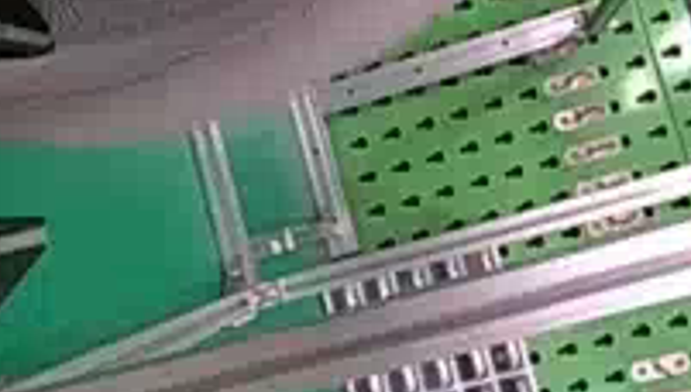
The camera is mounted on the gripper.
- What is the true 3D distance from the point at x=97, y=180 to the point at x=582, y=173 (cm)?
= 72.9
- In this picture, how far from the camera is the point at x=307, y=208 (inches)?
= 39.0
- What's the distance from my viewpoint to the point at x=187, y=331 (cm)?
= 50.6
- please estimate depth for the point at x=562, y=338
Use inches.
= 40.5
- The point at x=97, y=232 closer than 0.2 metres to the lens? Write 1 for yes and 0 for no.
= 0
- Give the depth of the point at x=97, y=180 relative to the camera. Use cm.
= 46.4
